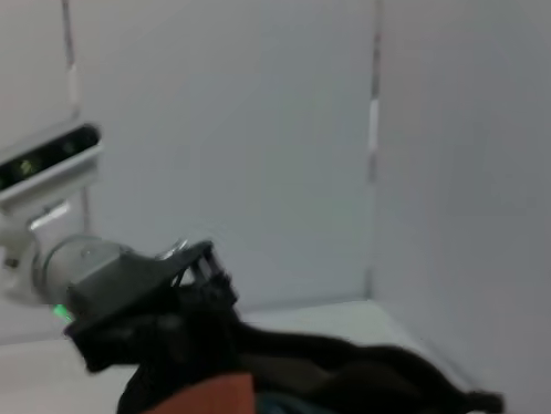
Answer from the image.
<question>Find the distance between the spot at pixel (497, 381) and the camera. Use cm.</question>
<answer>The spot at pixel (497, 381) has a depth from the camera of 74.0 cm.</answer>
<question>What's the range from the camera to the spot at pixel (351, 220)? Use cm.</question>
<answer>From the lens, the spot at pixel (351, 220) is about 97.7 cm away.</answer>
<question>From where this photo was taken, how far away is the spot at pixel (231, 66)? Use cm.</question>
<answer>From the viewpoint of this photo, the spot at pixel (231, 66) is 86.0 cm away.</answer>
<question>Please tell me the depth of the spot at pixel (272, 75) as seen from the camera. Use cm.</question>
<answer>In camera coordinates, the spot at pixel (272, 75) has a depth of 88.0 cm.</answer>
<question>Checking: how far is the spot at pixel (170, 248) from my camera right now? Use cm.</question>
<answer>The z-distance from the camera to the spot at pixel (170, 248) is 90.7 cm.</answer>
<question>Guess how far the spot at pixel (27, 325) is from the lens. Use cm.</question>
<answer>From the look of it, the spot at pixel (27, 325) is 87.9 cm from the camera.</answer>
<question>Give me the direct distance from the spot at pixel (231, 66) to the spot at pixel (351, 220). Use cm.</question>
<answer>The actual distance between the spot at pixel (231, 66) and the spot at pixel (351, 220) is close to 28.6 cm.</answer>
